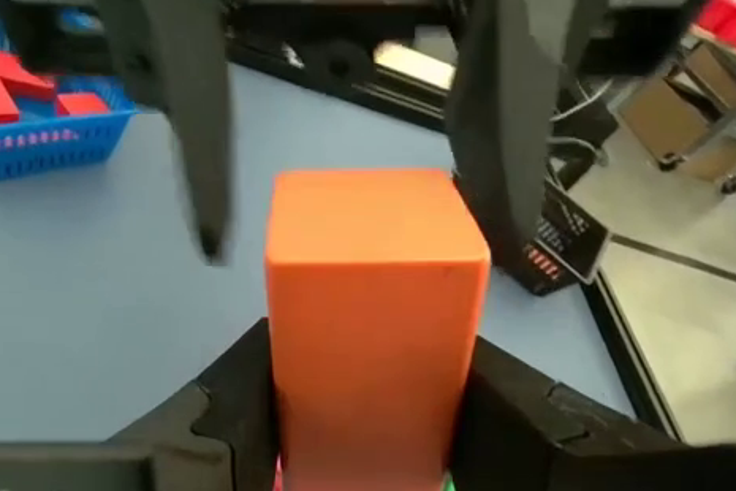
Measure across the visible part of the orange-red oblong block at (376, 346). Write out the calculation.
Real span ≈ 2.9 cm
Opposite edges: (271, 346), (474, 346)
Apparent span = 474 − 271 = 203 px
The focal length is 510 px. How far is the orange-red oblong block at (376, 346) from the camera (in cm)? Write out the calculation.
Distance from the camera = focal length × real span ÷ apparent span = 510 × 2.9 ÷ 203 = 7.3 cm
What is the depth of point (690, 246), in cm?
255.9
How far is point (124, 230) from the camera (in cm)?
35.0
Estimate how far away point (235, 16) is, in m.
0.137
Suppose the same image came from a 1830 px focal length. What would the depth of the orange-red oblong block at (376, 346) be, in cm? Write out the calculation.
Distance from the camera = focal length × real span ÷ apparent span = 1830 × 2.9 ÷ 203 = 26.1 cm
